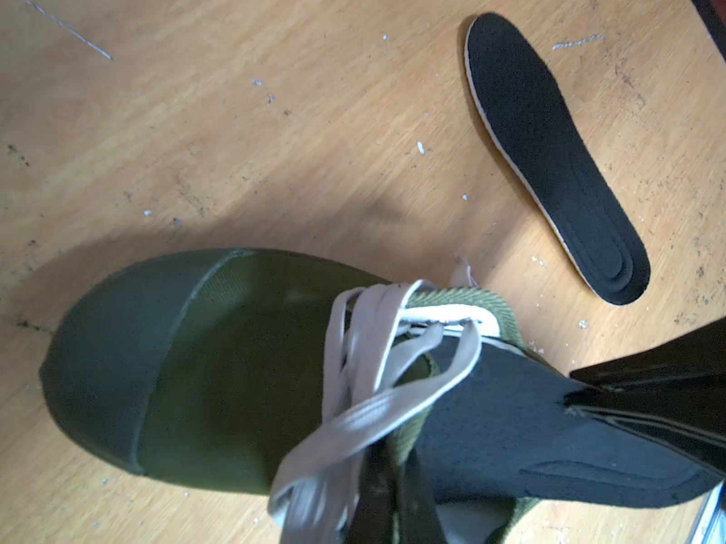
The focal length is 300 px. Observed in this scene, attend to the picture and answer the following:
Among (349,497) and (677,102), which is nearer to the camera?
(349,497)

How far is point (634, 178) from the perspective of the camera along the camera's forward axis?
0.26 meters

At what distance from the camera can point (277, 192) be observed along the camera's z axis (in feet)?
0.60

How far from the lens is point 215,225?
6.89 inches

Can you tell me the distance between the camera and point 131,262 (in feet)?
0.54

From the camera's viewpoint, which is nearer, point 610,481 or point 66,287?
point 610,481

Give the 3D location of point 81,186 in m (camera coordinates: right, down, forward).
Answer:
(-0.138, -0.039, 0.162)

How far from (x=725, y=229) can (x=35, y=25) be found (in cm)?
56.4

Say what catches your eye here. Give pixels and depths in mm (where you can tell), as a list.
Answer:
- green shoe (168, 357)
- spare insole (551, 156): 234 mm
- tabletop (224, 141): 179 mm
- laced shoe (206, 368)

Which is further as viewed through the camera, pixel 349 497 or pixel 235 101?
pixel 235 101

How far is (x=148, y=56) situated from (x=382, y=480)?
8.63 inches

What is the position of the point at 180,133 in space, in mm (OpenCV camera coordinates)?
(-98, -70, 174)

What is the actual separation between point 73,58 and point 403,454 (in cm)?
22.9

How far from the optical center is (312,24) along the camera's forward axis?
197 mm

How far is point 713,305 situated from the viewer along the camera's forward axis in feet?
0.92

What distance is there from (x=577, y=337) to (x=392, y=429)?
227 millimetres

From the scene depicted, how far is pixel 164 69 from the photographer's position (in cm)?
17.5

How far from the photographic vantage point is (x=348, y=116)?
0.20 meters
